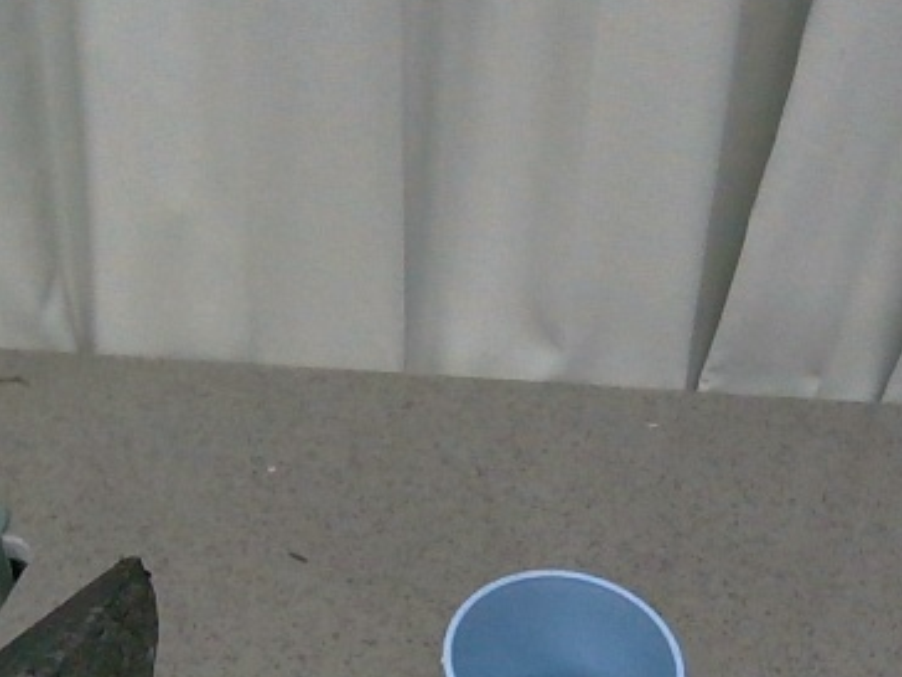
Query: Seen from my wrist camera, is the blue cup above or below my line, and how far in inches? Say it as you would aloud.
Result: Eight inches down
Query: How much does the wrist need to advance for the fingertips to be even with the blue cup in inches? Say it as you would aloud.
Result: Eight inches
